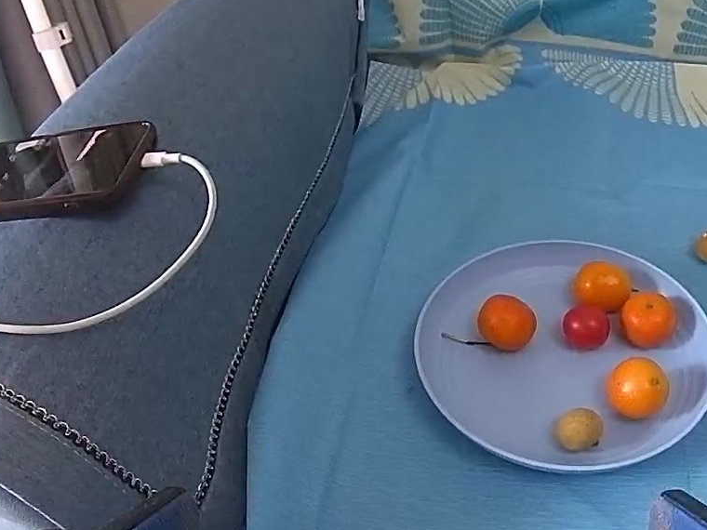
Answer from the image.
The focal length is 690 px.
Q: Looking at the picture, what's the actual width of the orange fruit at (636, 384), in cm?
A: Around 3.6 cm
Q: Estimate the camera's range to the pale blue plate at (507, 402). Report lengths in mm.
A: Around 420 mm
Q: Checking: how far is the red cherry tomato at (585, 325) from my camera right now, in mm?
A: Around 435 mm
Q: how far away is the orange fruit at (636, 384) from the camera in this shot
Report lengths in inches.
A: Around 15.3 in
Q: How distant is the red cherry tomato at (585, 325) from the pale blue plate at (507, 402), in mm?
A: Around 71 mm
